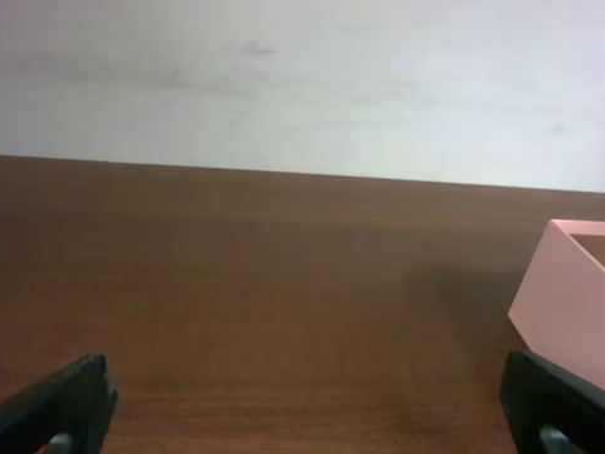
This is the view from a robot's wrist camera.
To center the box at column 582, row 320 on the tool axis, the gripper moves 0.19 m to the right and 0.11 m down.
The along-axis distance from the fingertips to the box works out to 0.16 m.
